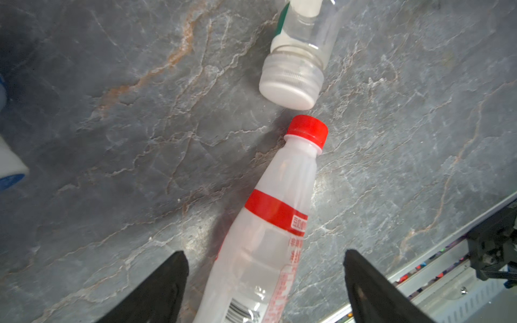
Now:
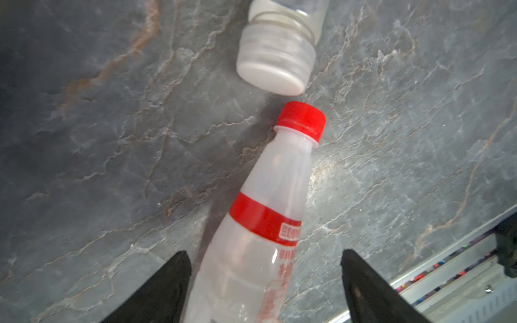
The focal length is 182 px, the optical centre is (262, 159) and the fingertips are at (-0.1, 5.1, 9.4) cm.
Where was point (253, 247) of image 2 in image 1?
[270, 235]
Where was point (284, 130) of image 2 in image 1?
[294, 138]
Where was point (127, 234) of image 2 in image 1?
[147, 227]
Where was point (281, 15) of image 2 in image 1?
[298, 48]
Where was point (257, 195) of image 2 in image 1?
[271, 191]
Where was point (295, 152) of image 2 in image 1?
[303, 156]
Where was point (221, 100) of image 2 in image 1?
[239, 110]
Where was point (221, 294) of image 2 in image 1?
[241, 277]
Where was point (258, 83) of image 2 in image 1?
[275, 99]
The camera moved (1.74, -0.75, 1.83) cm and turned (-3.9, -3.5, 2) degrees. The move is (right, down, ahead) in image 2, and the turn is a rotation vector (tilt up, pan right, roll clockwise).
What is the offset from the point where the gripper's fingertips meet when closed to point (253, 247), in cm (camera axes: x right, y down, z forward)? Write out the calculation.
Match in image 1: (270, 235)
Lens distortion: small
Corrected for the turn = (270, 235) rotated by (3.9, 3.5, -2) degrees = (283, 221)
Disparity in x = 283 - 253 = 30 px
Pixels from centre = 283 - 262 = 21 px
Depth = (focal length * move right - pixels from centre * move ahead) / disparity = (182 * 1.74 - 21 * 1.83) / 30 = (316.68 - 38.43) / 30 = 278.25 / 30 = 9.3 cm
Right of the camera ≈ -0.4 cm
Down from the camera ≈ 4.2 cm
Offset = (right, down, depth) - fingertips = (-0.4, 4.2, 9.3) - (-0.1, 5.1, 9.4) = (-0.3, -0.9, -0.1) cm
Between the fingers? yes
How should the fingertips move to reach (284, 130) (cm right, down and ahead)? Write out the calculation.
Match in image 1: (294, 138)
Lens distortion: small
Corrected for the turn = (294, 138) rotated by (3.9, 3.5, -2) degrees = (305, 124)
Disparity in x = 305 - 284 = 21 px
Pixels from centre = 305 - 262 = 43 px
Depth = (focal length * move right - pixels from centre * move ahead) / disparity = (182 * 1.74 - 43 * 1.83) / 21 = (316.68 - 78.69) / 21 = 237.99 / 21 = 11.3 cm
Right of the camera = (x - centre x) * depth / focal length = (284 - 262) * 11.3 / 182 = 1.4 cm
Down from the camera = (y - centre y) * depth / focal length = (130 - 159) * 11.3 / 182 = -1.8 cm
Offset = (right, down, depth) - fingertips = (1.4, -1.8, 11.3) - (-0.1, 5.1, 9.4) = (1.5, -6.9, 1.9) cm
Between the fingers? no
